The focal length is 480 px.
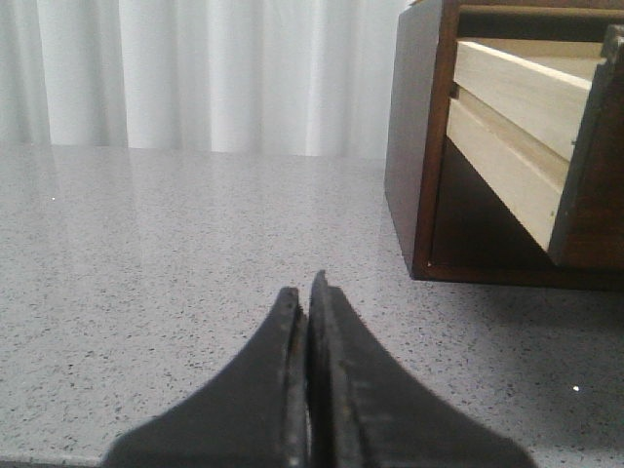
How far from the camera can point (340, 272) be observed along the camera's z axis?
1.261ft

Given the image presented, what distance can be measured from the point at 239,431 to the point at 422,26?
15.02 inches

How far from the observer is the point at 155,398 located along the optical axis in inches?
9.53

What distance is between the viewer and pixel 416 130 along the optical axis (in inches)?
15.18

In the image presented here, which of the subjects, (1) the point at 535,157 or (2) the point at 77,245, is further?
(2) the point at 77,245

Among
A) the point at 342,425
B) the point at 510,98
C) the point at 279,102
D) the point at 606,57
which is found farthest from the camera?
the point at 279,102

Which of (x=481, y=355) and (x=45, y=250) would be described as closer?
(x=481, y=355)

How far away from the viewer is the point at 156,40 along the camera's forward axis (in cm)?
73.4

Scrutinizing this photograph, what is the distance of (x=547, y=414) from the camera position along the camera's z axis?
0.789 ft

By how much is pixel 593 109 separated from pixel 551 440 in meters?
0.158

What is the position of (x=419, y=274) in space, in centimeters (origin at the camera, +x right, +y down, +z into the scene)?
(8.3, 4.8, 37.3)

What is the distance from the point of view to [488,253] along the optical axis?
36.2 cm

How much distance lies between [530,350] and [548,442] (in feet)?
0.248

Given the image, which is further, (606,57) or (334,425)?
(606,57)

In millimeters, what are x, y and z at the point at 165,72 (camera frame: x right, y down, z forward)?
(-231, -219, 754)

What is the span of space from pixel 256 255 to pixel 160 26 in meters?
0.483

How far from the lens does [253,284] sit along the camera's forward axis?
360 mm

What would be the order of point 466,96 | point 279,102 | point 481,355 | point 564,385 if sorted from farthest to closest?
1. point 279,102
2. point 466,96
3. point 481,355
4. point 564,385

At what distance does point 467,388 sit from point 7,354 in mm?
256

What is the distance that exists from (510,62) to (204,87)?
0.607 metres

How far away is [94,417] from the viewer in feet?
0.748

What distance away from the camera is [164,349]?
280 millimetres

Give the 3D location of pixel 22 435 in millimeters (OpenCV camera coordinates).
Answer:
(-131, 101, 216)
